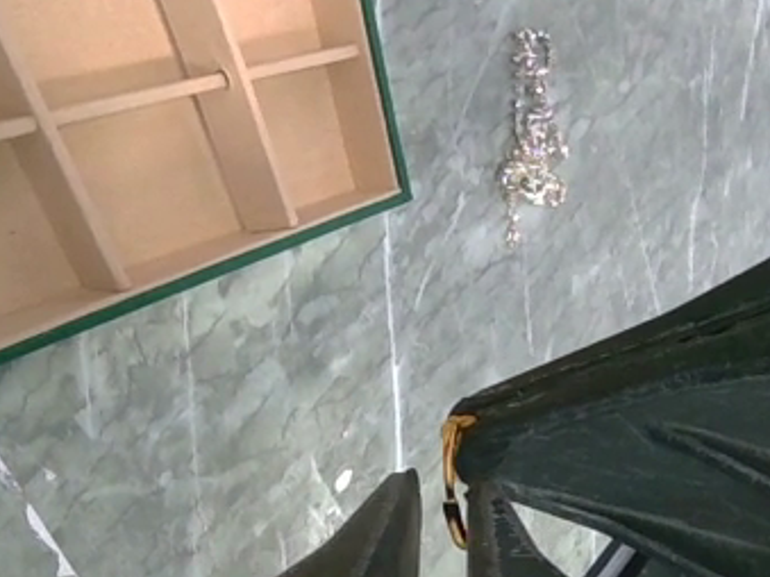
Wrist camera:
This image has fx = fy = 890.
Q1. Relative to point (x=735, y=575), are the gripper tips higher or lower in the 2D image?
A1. higher

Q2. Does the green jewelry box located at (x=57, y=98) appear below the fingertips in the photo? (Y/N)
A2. N

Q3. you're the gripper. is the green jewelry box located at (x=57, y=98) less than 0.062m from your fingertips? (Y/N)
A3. N

